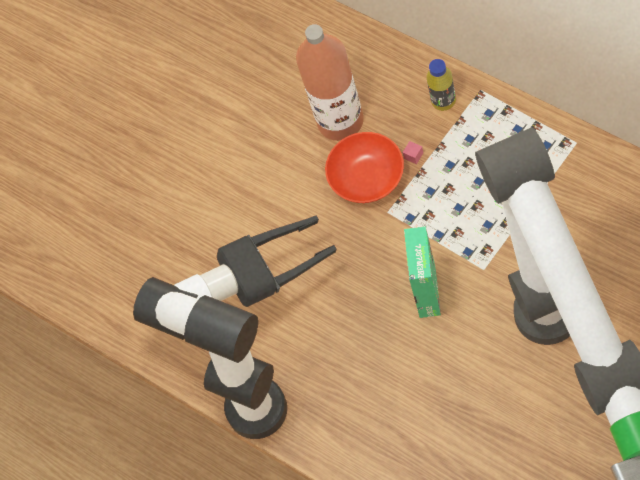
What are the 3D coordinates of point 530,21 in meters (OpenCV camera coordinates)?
(0.417, -0.433, 3.449)

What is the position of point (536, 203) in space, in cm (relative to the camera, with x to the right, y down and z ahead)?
(32.7, -5.5, 263.4)

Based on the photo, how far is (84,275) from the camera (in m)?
3.18

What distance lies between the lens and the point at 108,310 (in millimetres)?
3142

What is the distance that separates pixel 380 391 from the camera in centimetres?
299.6

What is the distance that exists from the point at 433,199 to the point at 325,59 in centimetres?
34.0

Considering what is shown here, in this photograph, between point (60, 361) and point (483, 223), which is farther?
point (60, 361)

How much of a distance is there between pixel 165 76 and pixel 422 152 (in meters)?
0.53

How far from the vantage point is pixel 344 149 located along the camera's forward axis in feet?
10.43

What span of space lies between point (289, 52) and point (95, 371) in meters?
1.00

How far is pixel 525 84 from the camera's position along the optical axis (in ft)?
12.15

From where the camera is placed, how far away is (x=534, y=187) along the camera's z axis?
2.63 m

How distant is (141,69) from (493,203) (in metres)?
0.74

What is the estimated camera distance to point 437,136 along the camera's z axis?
125.47 inches

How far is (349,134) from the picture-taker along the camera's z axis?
3.20 meters

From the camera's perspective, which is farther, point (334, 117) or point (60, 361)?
point (60, 361)

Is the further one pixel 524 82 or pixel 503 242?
pixel 524 82

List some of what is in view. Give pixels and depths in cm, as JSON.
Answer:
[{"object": "bottle", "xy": [329, 84], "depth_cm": 303.0}]
